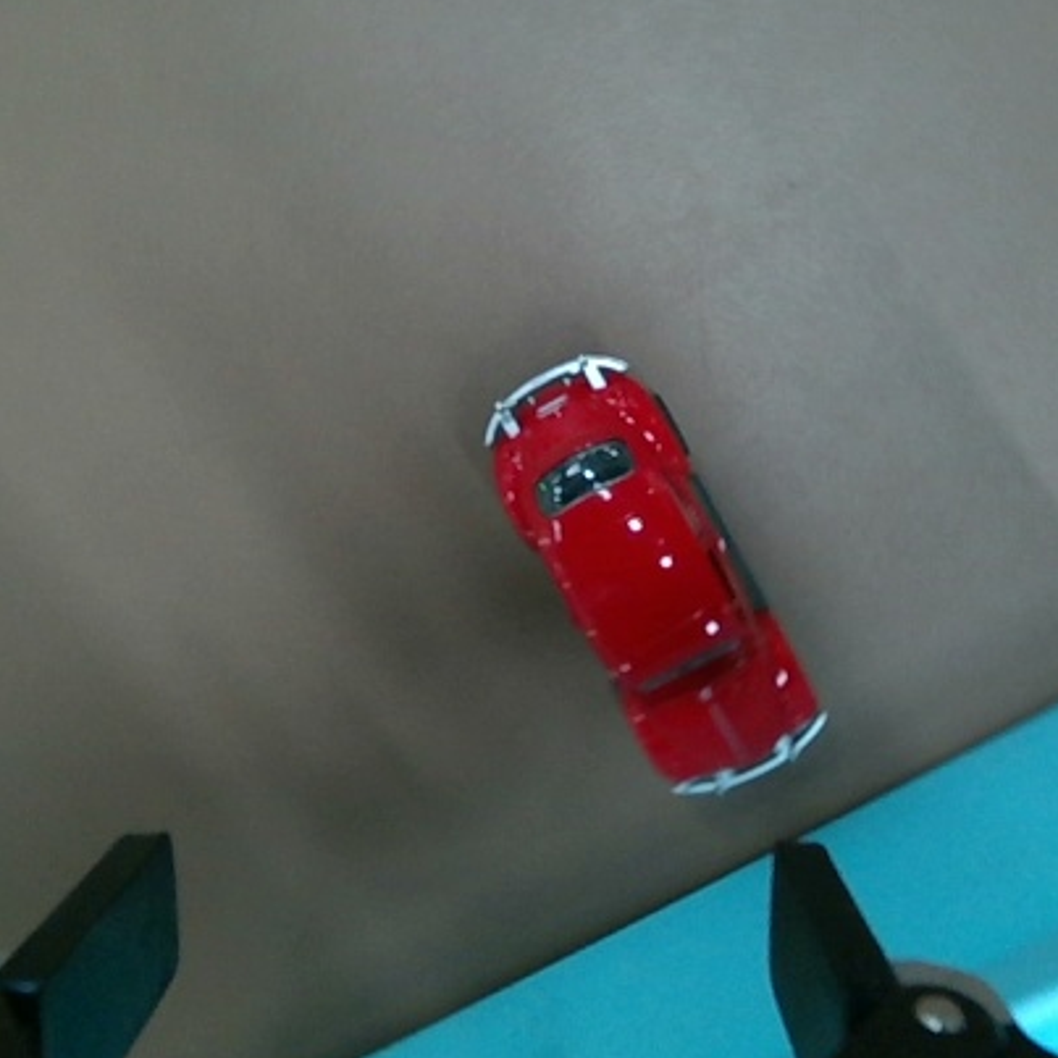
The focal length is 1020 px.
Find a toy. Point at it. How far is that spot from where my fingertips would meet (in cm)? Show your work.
Where the fingertips would meet: at (482, 867), depth ≈ 16.4 cm
Toy: at (605, 494), depth ≈ 23.4 cm
Ahead = object depth - fingertip depth = 23.4 - 16.4 = 7.0 cm
Right of the fingertips ≈ 2.3 cm
Down from the fingertips ≈ -6.0 cm
Total distance = sqrt(ahead^2 + right^2 + down^2) = sqrt(7.0^2 + 2.3^2 + (-6.0)^2) = 9.5 cm
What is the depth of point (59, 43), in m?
0.257
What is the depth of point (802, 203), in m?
0.252
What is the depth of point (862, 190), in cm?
25.0
